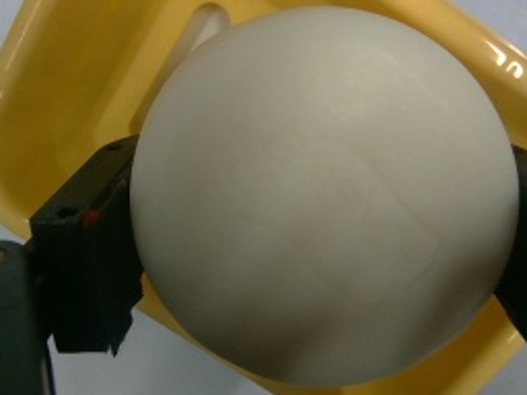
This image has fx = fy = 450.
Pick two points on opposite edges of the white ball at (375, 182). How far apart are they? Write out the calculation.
Real size ≈ 6.6 cm
Opposite edges: (139, 246), (509, 146)
Size in the image = √((509 − 139)² + (246 − 146)²) = 383 px
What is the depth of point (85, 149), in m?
0.135
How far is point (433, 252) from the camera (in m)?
0.070
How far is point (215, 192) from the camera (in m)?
0.070
